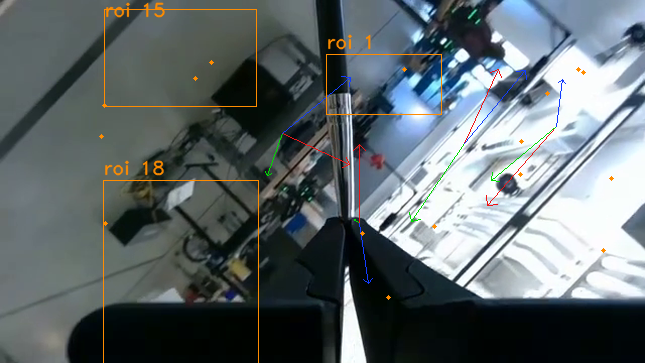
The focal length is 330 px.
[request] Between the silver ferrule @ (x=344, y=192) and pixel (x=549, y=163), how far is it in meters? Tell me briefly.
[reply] Straight line: 4.81 metres.
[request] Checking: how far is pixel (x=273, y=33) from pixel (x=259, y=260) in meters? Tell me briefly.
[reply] It's about 1.92 metres.
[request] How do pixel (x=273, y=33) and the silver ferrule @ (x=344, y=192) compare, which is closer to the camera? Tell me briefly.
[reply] That would be the silver ferrule @ (x=344, y=192).
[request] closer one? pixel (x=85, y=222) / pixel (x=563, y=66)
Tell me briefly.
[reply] It's pixel (x=85, y=222).
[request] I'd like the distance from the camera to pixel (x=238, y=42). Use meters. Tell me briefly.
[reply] It's about 2.34 metres away.
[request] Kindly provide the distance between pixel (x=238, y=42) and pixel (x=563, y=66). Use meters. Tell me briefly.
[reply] I'd say 3.65 metres.
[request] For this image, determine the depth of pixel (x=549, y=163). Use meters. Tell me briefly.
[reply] About 3.99 metres.
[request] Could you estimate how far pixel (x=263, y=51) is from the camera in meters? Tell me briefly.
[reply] 2.69 metres, roughly.
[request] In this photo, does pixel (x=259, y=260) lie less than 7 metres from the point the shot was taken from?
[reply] Yes
